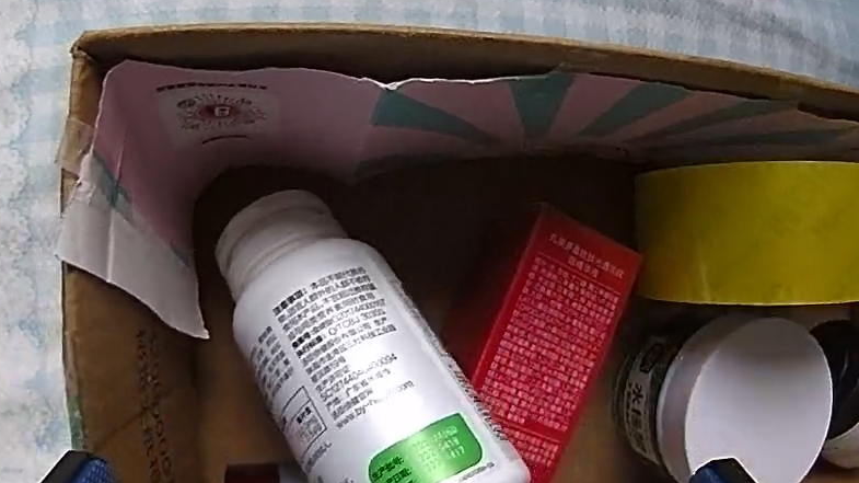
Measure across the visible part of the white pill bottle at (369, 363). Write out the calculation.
True span ≈ 4.4 cm
Opposite edges: (278, 424), (425, 326)
Span in the image = √((425 - 278)² + (424 - 326)²) = 177 px
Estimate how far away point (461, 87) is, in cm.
14.5
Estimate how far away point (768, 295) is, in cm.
17.2
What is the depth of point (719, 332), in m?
0.203
